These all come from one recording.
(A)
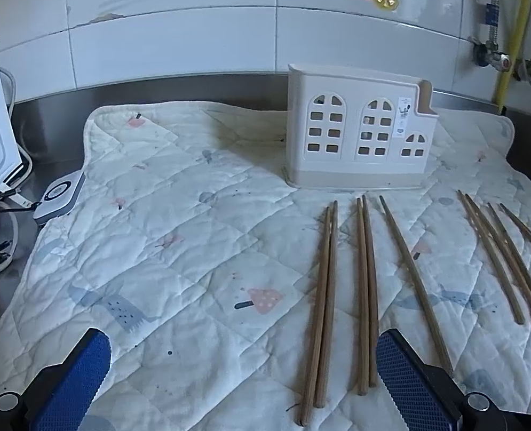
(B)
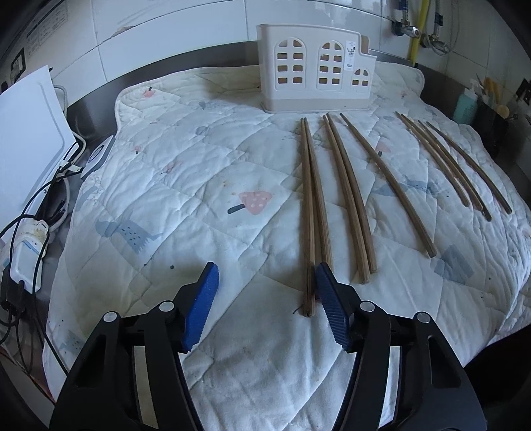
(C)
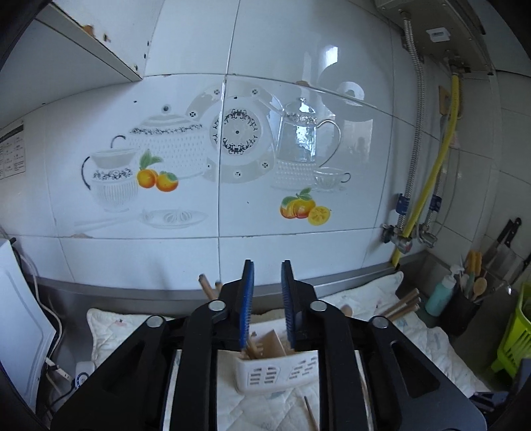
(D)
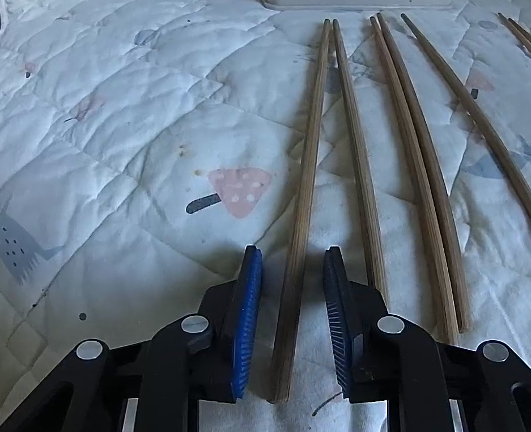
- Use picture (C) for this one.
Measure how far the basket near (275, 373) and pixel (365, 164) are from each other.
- 390 millimetres
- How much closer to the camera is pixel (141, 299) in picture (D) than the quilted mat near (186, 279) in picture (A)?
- 147 millimetres
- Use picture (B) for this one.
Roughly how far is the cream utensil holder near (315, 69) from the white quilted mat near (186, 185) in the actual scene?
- 241 millimetres
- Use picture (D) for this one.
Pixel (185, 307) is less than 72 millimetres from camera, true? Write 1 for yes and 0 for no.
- 0
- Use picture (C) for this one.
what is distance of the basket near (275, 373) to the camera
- 226 millimetres
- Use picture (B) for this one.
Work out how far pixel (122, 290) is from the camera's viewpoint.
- 120 millimetres
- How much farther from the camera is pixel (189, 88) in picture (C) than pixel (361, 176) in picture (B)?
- 46 millimetres
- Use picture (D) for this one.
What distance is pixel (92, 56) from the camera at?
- 218 millimetres
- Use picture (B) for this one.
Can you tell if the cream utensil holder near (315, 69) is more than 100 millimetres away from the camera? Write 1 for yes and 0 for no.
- 1
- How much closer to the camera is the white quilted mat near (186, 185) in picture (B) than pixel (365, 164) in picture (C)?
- 168 millimetres
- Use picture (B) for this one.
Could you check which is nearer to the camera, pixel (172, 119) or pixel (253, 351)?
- Pixel (253, 351)
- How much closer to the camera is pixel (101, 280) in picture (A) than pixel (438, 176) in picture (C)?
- 129 millimetres
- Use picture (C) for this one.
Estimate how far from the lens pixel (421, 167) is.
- 409 millimetres
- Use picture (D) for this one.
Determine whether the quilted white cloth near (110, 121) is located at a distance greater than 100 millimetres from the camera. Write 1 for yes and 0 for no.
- 1
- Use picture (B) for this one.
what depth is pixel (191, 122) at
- 287 millimetres
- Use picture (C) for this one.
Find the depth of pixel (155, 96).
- 221 millimetres
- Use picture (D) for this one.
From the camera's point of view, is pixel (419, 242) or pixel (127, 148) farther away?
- Pixel (127, 148)
